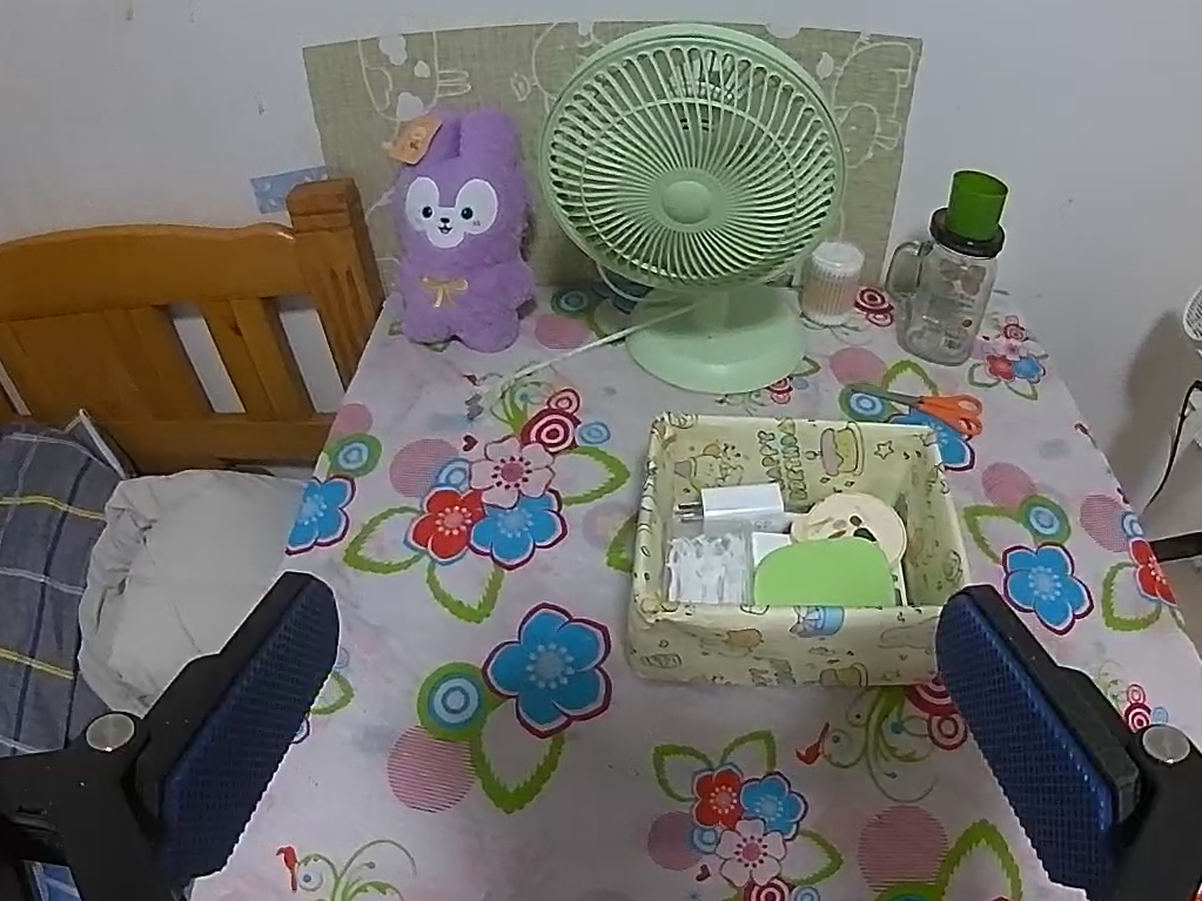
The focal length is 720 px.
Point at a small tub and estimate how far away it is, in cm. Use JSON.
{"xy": [833, 283], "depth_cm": 69.2}
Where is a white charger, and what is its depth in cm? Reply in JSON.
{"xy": [743, 506], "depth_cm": 48.1}
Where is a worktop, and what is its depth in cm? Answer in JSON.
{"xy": [508, 845], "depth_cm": 35.3}
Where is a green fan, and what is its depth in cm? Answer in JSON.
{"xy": [692, 199], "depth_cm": 47.8}
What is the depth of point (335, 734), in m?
0.401
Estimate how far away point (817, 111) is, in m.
0.445
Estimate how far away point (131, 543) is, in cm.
64.3
